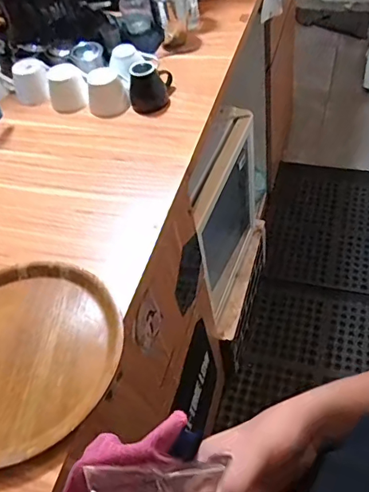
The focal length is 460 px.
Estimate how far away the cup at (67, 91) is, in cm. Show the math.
Opposite edges: (67, 63), (67, 113)
Real size: about 10.8 cm
Apparent size = 113 - 63 = 50 px
Depth = focal length * real size / apparent size = 460 * 10.8 / 50 = 99.4 cm
